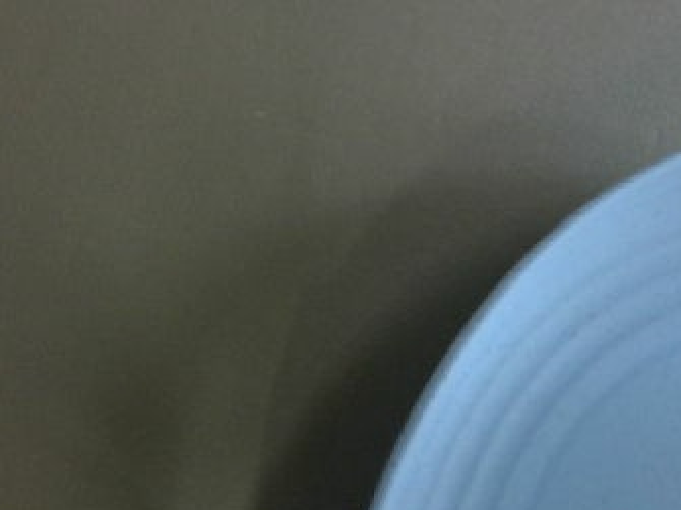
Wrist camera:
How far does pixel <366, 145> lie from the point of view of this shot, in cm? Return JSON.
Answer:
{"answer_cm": 19.4}
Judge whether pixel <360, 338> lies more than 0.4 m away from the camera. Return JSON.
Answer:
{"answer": false}
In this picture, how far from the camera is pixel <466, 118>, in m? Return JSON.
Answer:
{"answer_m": 0.201}
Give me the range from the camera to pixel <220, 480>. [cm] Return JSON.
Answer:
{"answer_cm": 18.6}
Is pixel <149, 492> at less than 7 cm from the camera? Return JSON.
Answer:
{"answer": false}
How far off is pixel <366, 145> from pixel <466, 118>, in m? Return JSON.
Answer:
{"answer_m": 0.023}
